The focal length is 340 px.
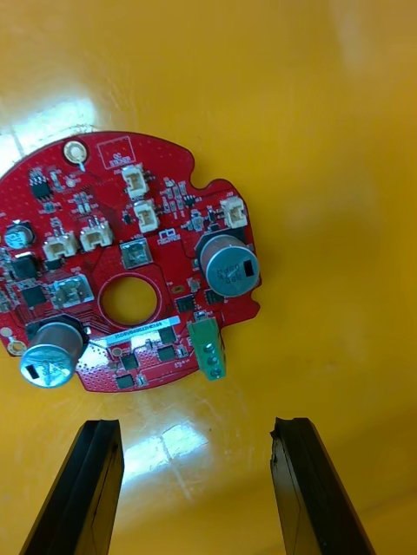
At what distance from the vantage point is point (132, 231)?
108 millimetres

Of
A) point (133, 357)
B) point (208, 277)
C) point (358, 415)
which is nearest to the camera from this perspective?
point (208, 277)

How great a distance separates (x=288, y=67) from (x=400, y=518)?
0.647 feet

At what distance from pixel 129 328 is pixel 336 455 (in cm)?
10.7

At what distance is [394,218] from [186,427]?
11.4 cm

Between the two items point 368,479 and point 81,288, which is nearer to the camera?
point 81,288

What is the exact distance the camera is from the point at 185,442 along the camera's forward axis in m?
0.14

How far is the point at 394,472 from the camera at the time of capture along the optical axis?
15.1 centimetres

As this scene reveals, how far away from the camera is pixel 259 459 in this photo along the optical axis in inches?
5.61

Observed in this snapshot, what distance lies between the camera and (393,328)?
13.7 centimetres

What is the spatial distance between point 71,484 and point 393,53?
161 millimetres

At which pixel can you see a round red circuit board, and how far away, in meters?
[131,260], 0.110 meters

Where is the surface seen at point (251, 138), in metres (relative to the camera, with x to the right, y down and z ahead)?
(0.018, -0.045, 0.116)

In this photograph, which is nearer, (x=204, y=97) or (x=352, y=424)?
(x=204, y=97)

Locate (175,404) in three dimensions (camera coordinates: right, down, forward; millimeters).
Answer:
(-10, 53, 133)

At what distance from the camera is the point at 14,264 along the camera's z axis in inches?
4.07

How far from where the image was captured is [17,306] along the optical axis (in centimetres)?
11.1

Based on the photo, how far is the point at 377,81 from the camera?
117mm
